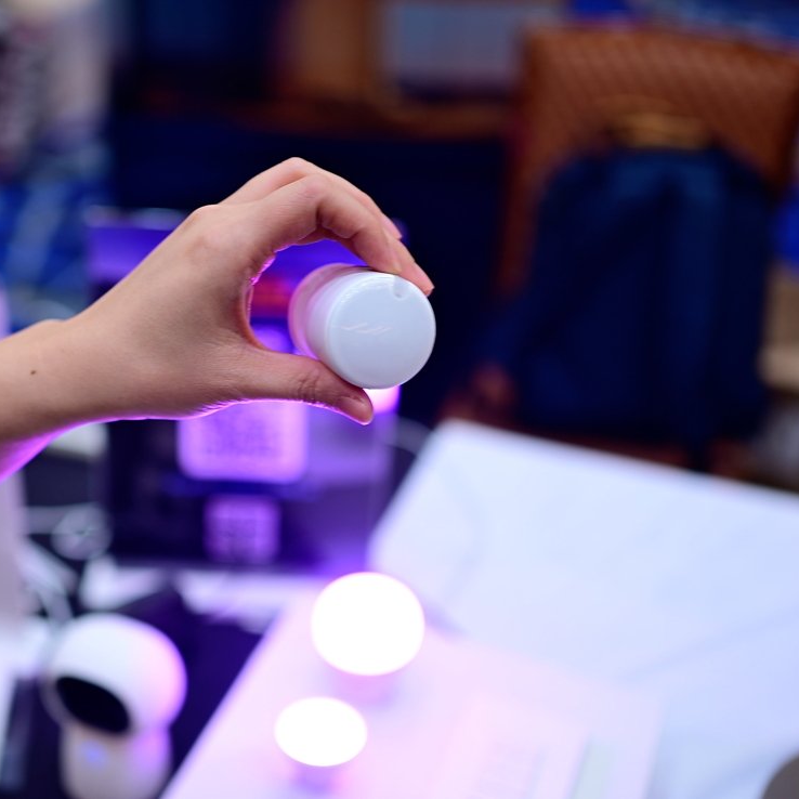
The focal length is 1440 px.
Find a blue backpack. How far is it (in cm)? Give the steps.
Location: (643, 300)
Opposite edges: (601, 434), (692, 149)
Span in pixels = sqrt((692 - 601)**2 + (434 - 149)**2) = 299 px
Physical span ~ 42.0 cm
Depth = focal length * physical span / span in pixels = 1440 * 42.0 / 299 = 202.3 cm
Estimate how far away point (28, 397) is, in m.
0.92
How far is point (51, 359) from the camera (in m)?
0.91
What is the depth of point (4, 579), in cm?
132.1
